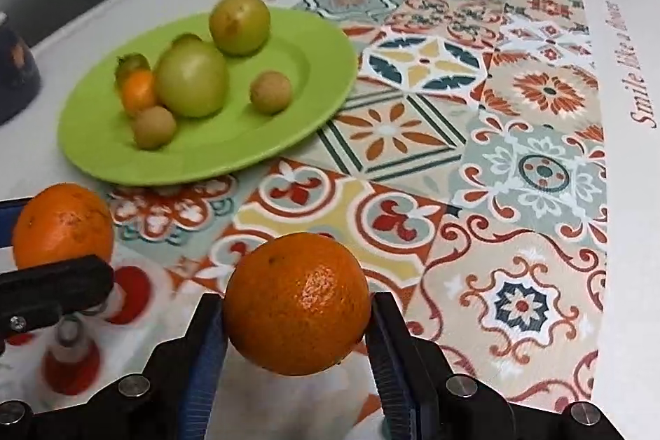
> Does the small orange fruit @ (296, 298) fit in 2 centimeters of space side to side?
no
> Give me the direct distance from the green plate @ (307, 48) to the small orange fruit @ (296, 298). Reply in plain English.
Roughly 25.0 centimeters.
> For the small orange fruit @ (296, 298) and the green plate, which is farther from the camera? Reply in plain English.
The green plate is the more distant one.
